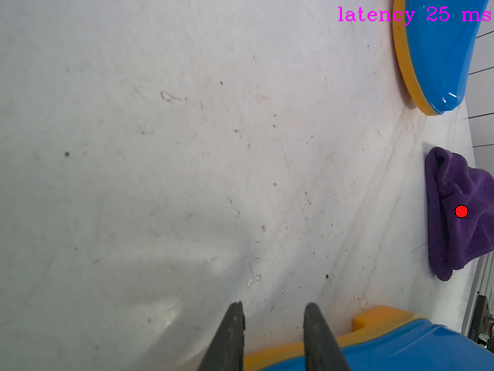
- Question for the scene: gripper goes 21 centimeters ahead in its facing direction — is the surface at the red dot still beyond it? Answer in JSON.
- {"estimate": false}
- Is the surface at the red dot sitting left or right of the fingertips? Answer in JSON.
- {"estimate": "right"}
